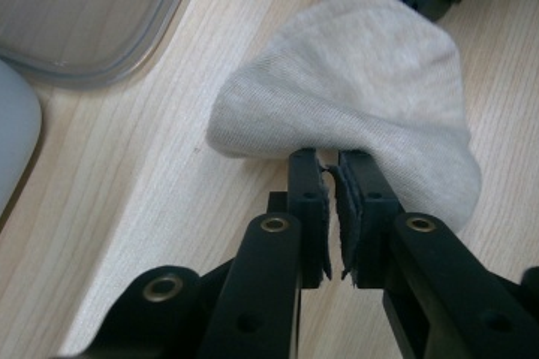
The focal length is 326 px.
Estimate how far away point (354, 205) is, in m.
0.084
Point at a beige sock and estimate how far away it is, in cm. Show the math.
Location: (354, 98)
Endpoints: (255, 60), (469, 131)
Size in the image = sqrt((469 - 255)**2 + (131 - 60)**2) = 225 px
Real size ~ 8.3 cm
Distance = focal length * real size / size in the image = 326 * 8.3 / 225 = 12.0 cm
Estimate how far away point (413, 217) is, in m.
0.074
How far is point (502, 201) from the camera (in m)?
0.134
